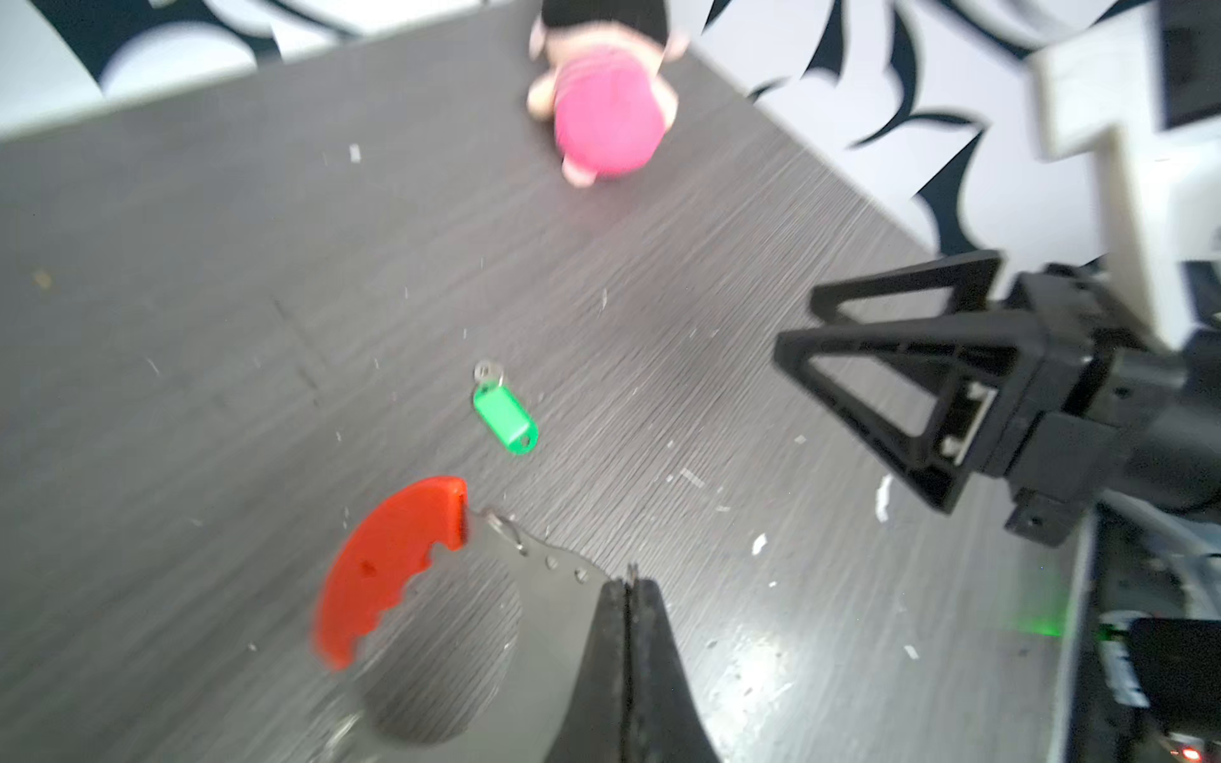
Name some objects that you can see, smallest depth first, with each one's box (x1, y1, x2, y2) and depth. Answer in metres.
1. green key tag: [473, 361, 538, 455]; 0.262 m
2. pink plush doll: [528, 0, 687, 188]; 0.324 m

